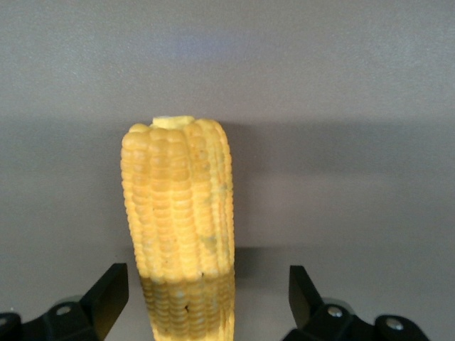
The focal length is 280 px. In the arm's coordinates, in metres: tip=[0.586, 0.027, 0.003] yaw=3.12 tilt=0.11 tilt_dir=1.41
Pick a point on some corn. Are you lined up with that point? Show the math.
Corn: pixel (175, 159)
Where the gripper would land: (211, 271)
Offset right in the picture ≈ -0.010 m
Offset up in the picture ≈ 0.075 m
Picture right, in the arm's axes = (cos(yaw), sin(yaw)) = (cos(3.12), sin(3.12)) = (-1.000, 0.022)
Picture up, in the arm's axes = (-sin(yaw), cos(yaw)) = (-0.022, -1.000)
Move = offset right × picture right + offset up × picture up = -0.010 × (-1.000, 0.022) + 0.075 × (-0.022, -1.000) = (0.008, -0.075) m
Target = tip + move = (0.586, 0.027) + (0.008, -0.075) = (0.594, -0.048) m
Distance to move = √(0.008² + (-0.075)²) = 0.075 m
Lined up (within 0.02 m)? 0.075 ≥ 0.02, so no
